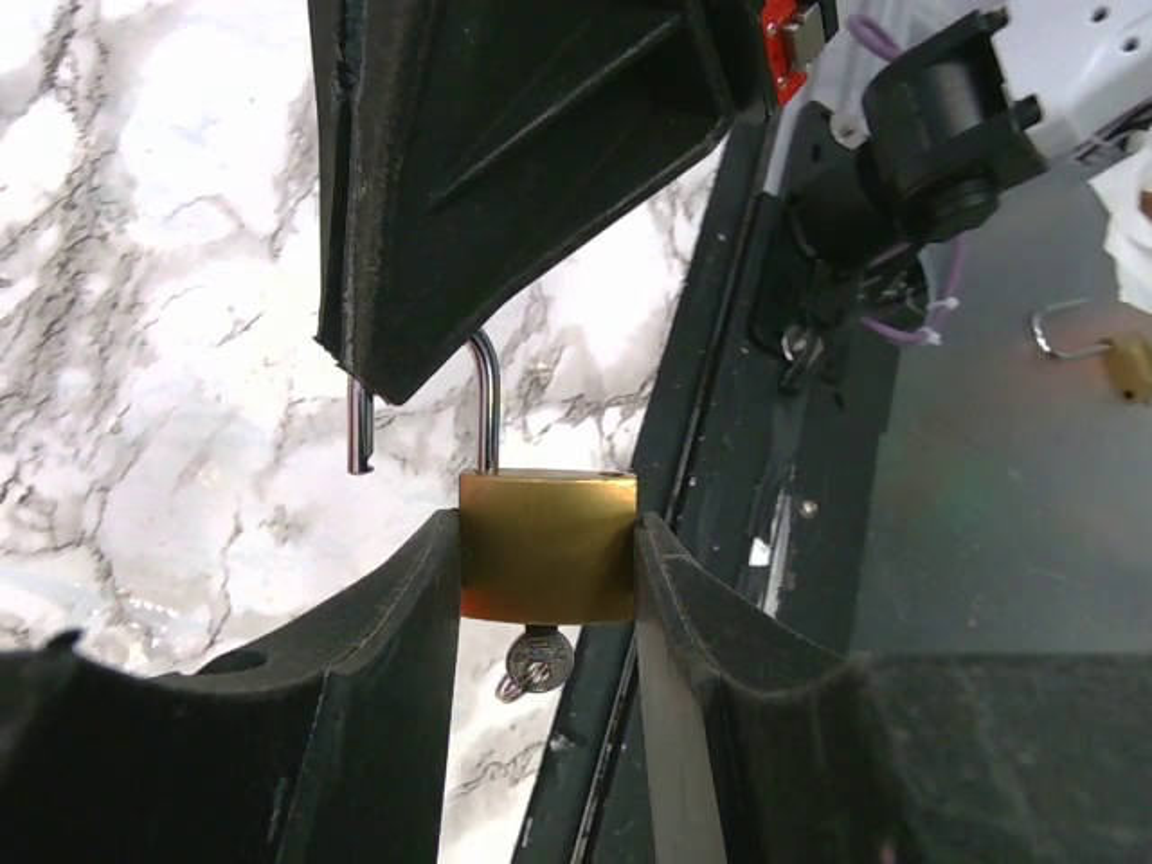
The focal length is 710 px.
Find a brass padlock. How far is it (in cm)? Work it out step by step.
Pixel: (546, 535)
Edge pixels: (461, 476), (636, 485)
Size in the image = sqrt((636 - 461)**2 + (485 - 476)**2) = 175 px
Real size ~ 3.5 cm
Depth = focal length * real size / size in the image = 710 * 3.5 / 175 = 14.2 cm
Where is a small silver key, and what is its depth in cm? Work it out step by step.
Pixel: (542, 657)
Edge pixels: (506, 664), (573, 664)
Size in the image = 573 - 506 = 67 px
Real size ~ 1.5 cm
Depth = focal length * real size / size in the image = 710 * 1.5 / 67 = 15.9 cm
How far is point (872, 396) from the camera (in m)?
0.449
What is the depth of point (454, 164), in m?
0.111
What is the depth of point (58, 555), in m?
0.257
